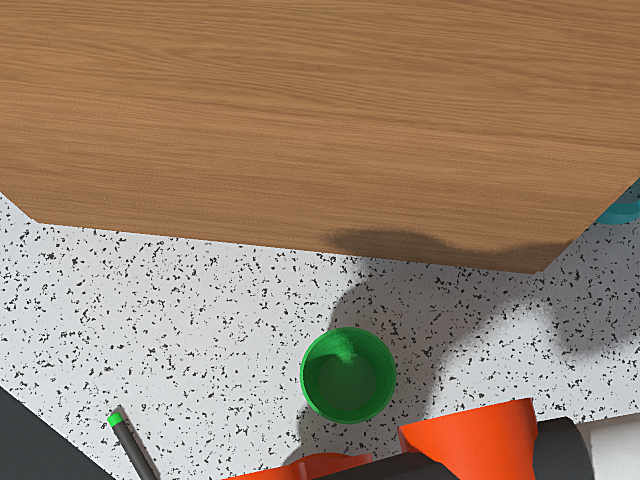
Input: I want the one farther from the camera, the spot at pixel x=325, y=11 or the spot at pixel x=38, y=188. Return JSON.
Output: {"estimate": "spot at pixel x=38, y=188"}
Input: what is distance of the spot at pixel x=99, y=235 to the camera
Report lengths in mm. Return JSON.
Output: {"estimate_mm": 1276}
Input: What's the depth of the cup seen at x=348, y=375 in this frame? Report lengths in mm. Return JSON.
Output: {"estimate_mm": 1246}
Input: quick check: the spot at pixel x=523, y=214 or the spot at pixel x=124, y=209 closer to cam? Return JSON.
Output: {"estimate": "spot at pixel x=523, y=214"}
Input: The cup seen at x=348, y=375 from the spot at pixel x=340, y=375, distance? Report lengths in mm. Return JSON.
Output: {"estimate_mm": 8}
